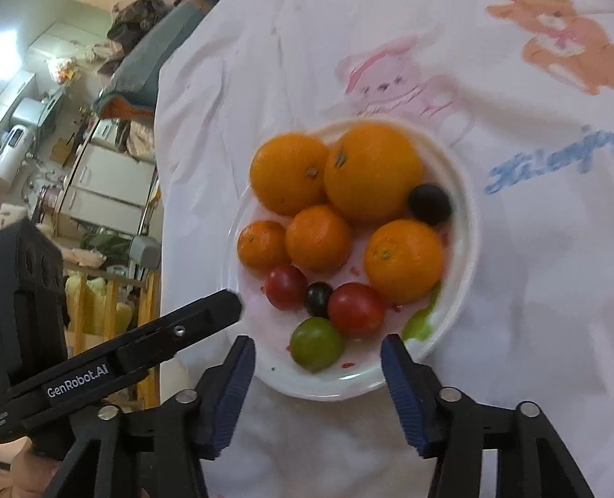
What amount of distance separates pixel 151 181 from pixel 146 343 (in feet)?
8.97

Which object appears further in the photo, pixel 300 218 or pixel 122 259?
pixel 122 259

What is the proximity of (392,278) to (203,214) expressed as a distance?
0.23 meters

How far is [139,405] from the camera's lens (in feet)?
3.65

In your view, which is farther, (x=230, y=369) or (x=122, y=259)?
(x=122, y=259)

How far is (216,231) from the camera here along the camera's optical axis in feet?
0.91

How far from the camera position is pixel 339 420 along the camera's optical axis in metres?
0.16

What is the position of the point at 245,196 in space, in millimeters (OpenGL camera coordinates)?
(-55, 47, -246)

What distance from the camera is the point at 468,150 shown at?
0.15 meters

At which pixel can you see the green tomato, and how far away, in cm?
(316,344), 15.6 cm

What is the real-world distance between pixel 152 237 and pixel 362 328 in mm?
2303

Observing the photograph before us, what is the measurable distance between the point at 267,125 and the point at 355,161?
0.17 m

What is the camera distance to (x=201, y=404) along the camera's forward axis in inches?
2.85

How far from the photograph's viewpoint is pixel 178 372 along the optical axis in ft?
0.81

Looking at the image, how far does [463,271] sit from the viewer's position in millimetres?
120

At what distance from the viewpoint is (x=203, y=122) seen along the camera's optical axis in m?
0.36

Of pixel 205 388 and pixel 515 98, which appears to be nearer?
pixel 205 388

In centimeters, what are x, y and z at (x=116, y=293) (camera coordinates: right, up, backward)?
(-106.9, -22.4, -130.8)
